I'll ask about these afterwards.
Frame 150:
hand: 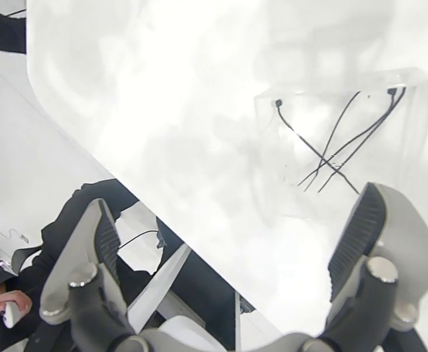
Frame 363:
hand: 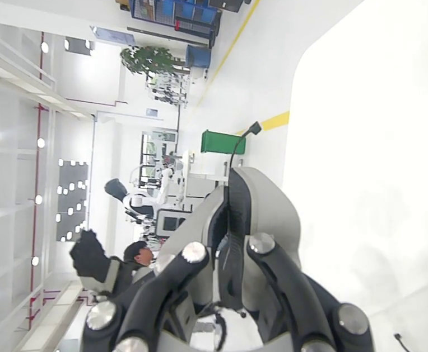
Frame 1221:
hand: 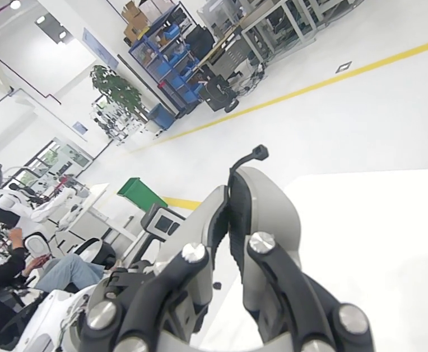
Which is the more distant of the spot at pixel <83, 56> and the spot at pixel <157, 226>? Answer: spot at pixel <83, 56>
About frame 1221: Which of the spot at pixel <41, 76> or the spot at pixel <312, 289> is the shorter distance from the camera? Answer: spot at pixel <312, 289>
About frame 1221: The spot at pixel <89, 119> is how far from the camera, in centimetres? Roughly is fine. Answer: 665
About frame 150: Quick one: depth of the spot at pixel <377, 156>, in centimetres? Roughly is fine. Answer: 17
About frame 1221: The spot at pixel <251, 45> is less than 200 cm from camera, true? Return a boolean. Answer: false
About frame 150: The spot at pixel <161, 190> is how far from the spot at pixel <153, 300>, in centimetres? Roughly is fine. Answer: 24
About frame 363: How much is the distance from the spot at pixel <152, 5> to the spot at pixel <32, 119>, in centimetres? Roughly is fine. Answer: 453
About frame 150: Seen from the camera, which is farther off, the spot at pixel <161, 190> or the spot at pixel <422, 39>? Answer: spot at pixel <161, 190>
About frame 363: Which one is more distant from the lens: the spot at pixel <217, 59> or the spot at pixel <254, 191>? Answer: spot at pixel <217, 59>
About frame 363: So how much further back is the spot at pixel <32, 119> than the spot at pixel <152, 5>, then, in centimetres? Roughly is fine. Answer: 236
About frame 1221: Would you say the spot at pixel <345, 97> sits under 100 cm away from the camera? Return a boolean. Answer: false
